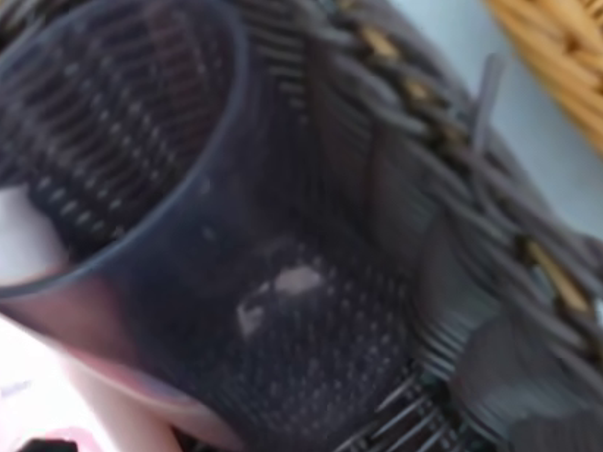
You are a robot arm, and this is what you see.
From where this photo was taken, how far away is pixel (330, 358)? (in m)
Approximately 0.220 m.
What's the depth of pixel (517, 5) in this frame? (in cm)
Estimated at 19.2 cm.
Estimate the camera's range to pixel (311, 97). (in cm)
It's roughly 19.6 cm from the lens.
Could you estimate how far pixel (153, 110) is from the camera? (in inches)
Somewhere near 8.3 in.
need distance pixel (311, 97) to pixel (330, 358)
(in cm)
Estimated: 6.6 cm.
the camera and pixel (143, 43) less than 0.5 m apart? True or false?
true
